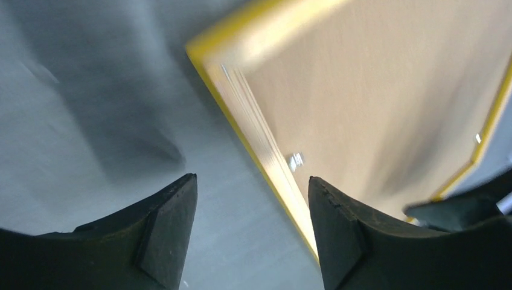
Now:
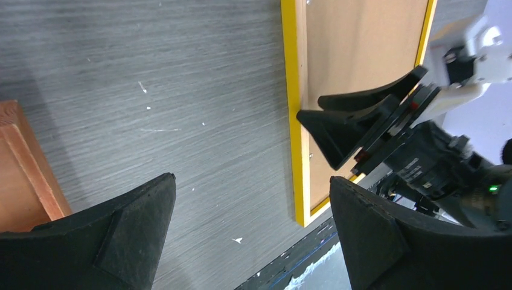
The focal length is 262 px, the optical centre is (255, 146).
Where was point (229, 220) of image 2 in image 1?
out of view
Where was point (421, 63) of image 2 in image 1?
[490, 124]
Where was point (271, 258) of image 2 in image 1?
out of view
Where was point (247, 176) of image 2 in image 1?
out of view
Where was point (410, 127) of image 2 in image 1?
moved
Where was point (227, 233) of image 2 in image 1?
out of view
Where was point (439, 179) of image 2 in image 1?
moved
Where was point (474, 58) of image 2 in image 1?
moved
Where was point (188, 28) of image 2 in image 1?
hidden
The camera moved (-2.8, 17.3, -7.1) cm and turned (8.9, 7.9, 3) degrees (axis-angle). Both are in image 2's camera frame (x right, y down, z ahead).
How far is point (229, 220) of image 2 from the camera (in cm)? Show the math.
Same point in image 1: out of view, so can't triangulate
Depth ~ 33.6 cm
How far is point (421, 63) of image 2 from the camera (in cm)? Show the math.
Same point in image 1: (490, 124)
Lens distortion: small
Without the rotation = (490, 124) rotated by (-8.9, -7.9, -3) degrees = (431, 155)
Shift in y = 155 - 63 = 92 px
Pixels from centre = 155 - 146 = 9 px
Depth = (focal length * move down - pixels from centre * move ahead) / shift = (262 * 17.3 - 9 * (-7.1)) / 92 = (4532.6 - (-63.9)) / 92 = 4596.5 / 92 = 50.0 cm
